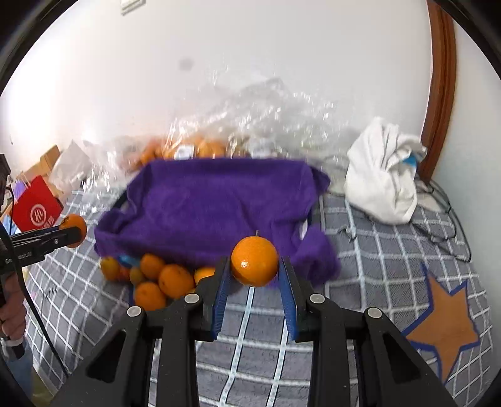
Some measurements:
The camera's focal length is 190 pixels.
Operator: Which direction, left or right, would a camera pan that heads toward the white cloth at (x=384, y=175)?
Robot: Right
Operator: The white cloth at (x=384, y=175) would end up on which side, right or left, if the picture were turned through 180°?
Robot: Left
